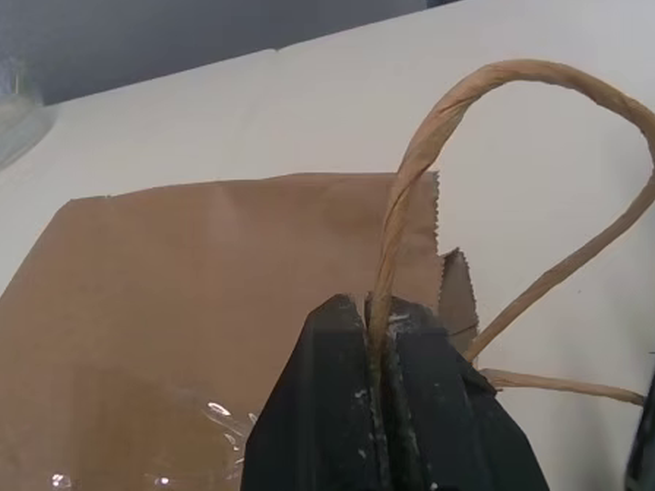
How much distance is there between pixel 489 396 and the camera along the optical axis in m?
0.069

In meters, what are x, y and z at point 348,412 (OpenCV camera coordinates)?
(0.002, 0.019, 0.065)

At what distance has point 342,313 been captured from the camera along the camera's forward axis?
0.083 metres

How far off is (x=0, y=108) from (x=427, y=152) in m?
0.620

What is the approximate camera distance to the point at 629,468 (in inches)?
5.00

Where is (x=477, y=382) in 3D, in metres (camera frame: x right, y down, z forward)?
(0.018, 0.017, 0.070)

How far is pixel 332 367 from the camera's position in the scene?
0.235ft

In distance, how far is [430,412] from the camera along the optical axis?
6.5cm

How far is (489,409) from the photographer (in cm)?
6.7

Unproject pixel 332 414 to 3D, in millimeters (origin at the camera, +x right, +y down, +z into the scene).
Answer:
(1, 19, 65)

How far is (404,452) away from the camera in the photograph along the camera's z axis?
2.48 inches

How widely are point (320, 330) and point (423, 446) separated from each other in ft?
0.076

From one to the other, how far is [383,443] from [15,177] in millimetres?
585

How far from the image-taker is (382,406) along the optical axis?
72mm

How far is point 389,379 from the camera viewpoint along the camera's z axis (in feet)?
0.236
